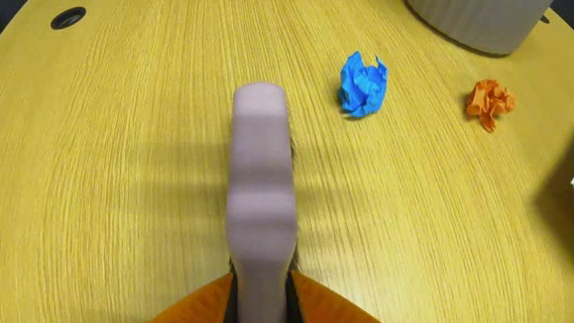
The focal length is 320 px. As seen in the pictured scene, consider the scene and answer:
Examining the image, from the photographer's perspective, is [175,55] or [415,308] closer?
[415,308]

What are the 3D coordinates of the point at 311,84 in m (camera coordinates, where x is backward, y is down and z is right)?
(-0.238, -0.067, 0.020)

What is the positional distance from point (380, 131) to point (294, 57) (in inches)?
3.89

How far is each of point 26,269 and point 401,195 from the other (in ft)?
0.875

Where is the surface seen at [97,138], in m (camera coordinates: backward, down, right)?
(-0.205, -0.019, -0.140)

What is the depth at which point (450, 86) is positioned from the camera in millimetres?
250

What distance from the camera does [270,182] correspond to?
0.157 meters

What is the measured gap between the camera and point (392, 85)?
0.802ft

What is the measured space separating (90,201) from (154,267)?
6.8 centimetres

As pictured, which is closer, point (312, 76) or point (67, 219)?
point (67, 219)

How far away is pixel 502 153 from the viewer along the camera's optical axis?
8.73 inches

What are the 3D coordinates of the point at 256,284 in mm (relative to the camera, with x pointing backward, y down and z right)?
(-132, 63, -13)

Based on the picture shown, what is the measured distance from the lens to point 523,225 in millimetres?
194

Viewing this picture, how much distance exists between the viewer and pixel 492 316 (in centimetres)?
16.0

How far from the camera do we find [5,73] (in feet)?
0.754

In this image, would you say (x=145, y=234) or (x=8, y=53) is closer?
(x=145, y=234)

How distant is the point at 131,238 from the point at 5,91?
0.770 ft

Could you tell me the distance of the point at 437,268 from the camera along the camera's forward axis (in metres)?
0.178

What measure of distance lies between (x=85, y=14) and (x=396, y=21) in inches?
13.79

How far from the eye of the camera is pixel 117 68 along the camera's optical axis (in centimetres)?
23.7

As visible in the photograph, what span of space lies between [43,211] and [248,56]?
212mm
